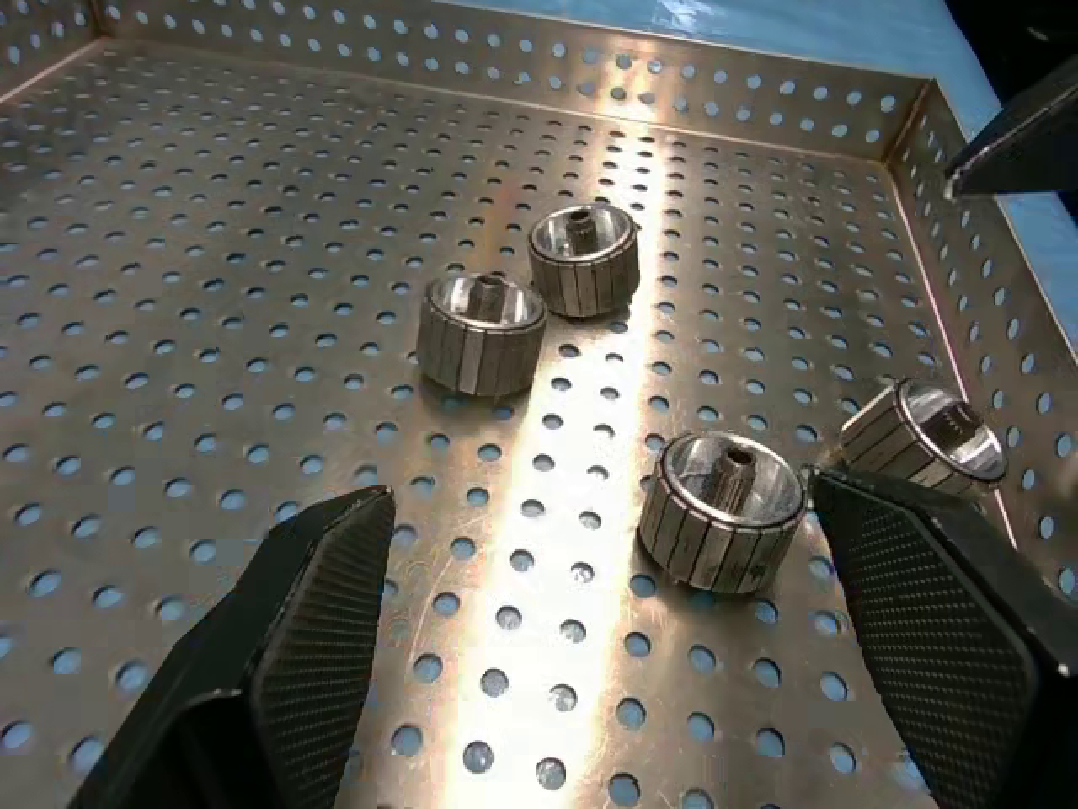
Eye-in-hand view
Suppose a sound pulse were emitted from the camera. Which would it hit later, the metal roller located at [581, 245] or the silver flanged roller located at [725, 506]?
the metal roller

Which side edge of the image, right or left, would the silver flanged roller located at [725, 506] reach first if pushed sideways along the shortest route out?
right

